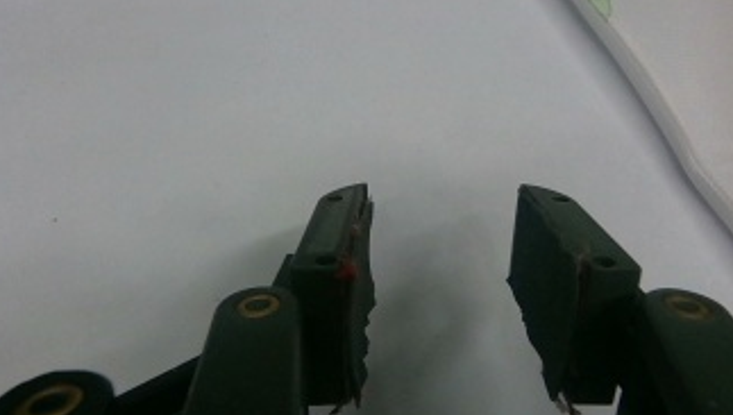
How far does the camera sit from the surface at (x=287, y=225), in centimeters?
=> 13.9cm.
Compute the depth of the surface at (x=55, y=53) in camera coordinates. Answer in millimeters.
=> 167mm.
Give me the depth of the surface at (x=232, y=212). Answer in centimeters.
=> 14.1cm.
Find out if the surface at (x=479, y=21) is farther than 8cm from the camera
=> Yes.
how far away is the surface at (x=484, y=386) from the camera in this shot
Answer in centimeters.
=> 12.1cm.
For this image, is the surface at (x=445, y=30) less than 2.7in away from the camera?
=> No.
